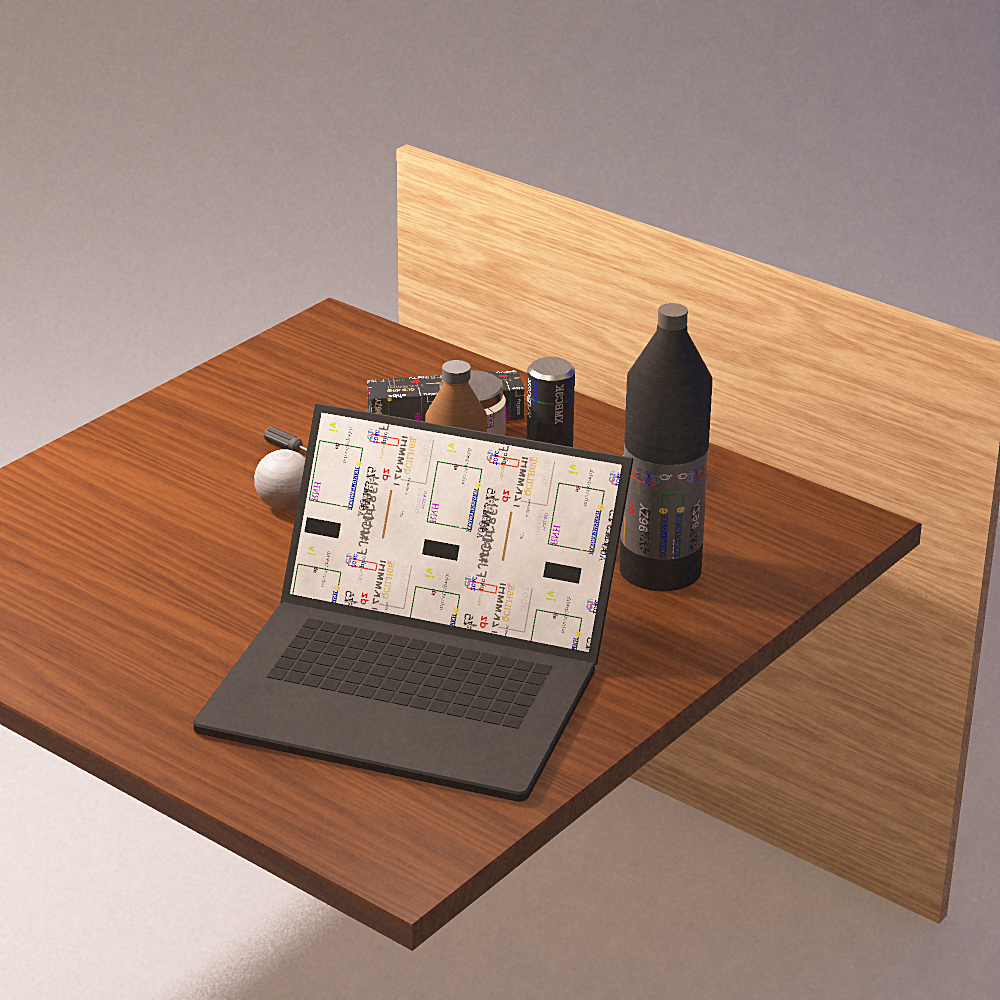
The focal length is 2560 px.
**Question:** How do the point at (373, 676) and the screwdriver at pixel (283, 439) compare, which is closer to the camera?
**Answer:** point at (373, 676)

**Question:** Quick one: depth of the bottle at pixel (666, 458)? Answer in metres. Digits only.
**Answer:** 2.63

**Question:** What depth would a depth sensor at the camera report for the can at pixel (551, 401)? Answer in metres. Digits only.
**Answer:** 2.85

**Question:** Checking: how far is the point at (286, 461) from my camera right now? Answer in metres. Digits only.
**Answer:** 2.81

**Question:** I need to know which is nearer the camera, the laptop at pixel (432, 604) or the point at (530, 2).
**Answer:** laptop at pixel (432, 604)

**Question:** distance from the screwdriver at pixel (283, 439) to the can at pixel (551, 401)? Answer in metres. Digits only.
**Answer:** 0.33

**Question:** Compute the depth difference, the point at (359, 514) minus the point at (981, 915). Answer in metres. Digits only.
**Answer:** -0.64

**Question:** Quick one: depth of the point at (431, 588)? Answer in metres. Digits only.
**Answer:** 2.63

